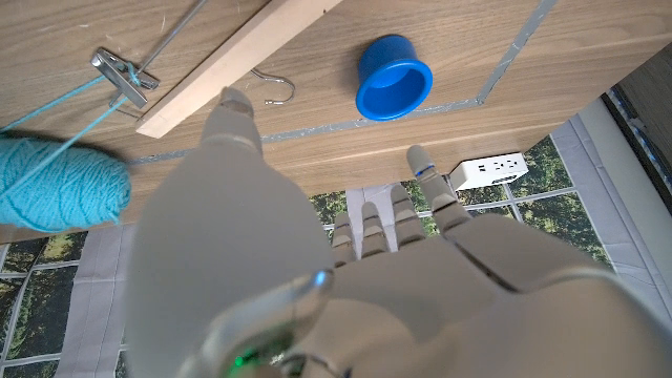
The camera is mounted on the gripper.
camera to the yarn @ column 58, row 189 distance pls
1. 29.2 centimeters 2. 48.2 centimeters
1. 29.2 centimeters
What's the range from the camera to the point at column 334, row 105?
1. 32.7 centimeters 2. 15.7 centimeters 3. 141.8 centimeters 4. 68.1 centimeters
1. 32.7 centimeters
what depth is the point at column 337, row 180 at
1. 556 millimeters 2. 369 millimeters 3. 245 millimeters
1. 556 millimeters
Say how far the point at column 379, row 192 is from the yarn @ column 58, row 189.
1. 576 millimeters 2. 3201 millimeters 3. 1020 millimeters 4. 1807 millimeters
1. 576 millimeters
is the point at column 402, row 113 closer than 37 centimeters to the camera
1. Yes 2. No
1. Yes
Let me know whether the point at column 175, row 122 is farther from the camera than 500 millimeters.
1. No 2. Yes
1. No
